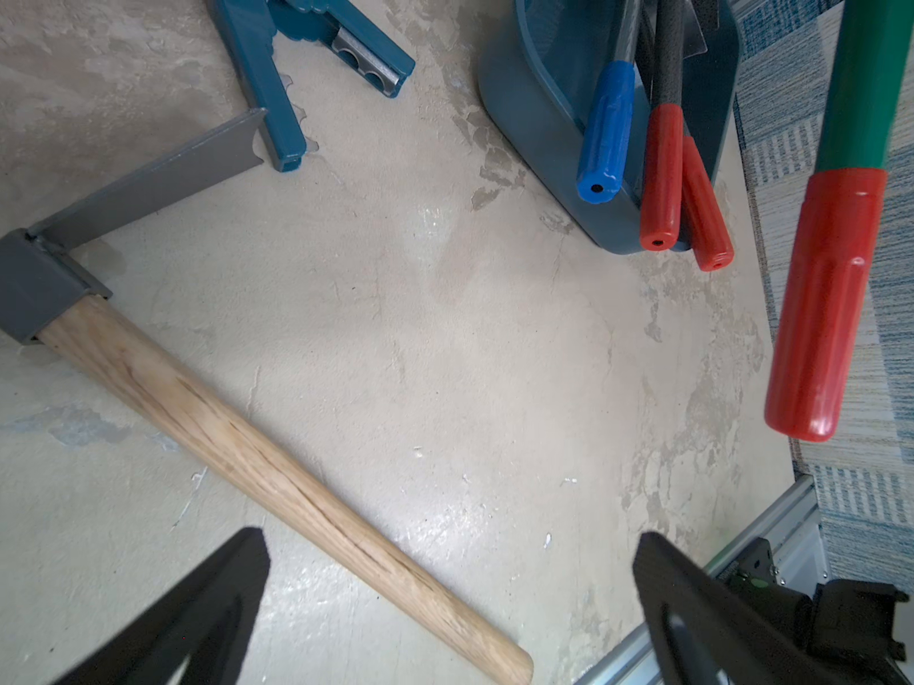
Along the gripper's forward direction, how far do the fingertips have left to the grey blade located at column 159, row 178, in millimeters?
112 mm
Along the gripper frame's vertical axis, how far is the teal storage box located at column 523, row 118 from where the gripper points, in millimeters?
93 mm up
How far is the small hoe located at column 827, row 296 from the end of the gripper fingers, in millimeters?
196 mm
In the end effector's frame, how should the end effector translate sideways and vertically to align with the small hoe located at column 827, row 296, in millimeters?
168 mm right / 24 mm up
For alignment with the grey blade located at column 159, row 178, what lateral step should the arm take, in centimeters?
12.7 cm left
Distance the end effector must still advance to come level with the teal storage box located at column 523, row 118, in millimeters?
265 mm
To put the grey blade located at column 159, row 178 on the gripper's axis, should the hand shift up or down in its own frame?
up
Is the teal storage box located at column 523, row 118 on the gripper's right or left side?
right
